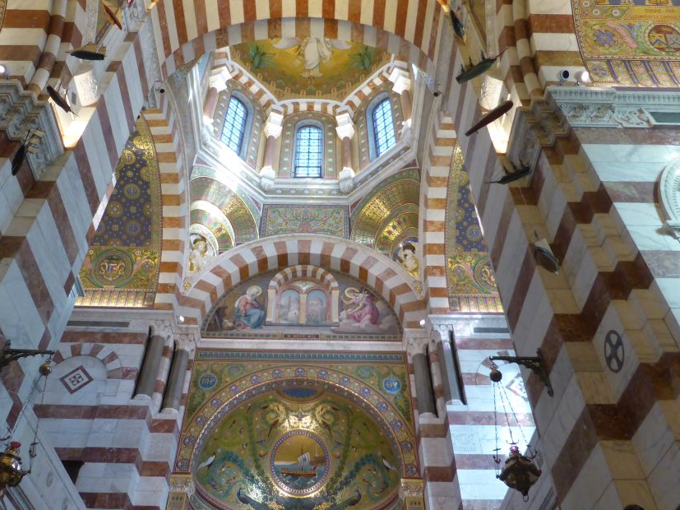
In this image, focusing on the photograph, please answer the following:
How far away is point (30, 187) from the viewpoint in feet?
19.0

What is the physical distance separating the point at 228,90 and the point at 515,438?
10997 millimetres

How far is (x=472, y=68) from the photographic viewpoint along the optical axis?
597 centimetres

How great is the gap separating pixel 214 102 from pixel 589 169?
11.2 meters

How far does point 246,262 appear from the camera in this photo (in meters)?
13.6

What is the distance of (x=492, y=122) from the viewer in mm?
6722

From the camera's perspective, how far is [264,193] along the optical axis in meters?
14.9

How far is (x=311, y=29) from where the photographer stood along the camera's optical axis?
9.40 m

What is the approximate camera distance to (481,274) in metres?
12.5

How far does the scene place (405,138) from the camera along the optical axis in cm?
1395

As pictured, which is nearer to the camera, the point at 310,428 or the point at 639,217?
the point at 639,217

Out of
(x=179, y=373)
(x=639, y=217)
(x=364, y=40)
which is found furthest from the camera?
(x=179, y=373)

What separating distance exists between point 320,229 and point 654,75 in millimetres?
8748

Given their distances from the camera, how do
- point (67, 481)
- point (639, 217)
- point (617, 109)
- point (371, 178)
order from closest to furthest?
point (639, 217), point (617, 109), point (67, 481), point (371, 178)

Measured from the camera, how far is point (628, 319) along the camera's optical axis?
463cm

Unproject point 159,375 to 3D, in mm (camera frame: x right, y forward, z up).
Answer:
(-3264, 11023, -2180)

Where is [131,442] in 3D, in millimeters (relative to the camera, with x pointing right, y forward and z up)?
(-3372, 9831, -3030)

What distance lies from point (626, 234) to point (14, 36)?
6.32 m

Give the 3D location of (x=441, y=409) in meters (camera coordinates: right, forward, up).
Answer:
(1.79, 11.10, -2.74)

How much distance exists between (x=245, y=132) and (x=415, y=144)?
195 inches

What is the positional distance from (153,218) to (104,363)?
123 inches

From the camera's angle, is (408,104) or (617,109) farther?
(408,104)

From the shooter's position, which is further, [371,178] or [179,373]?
[371,178]
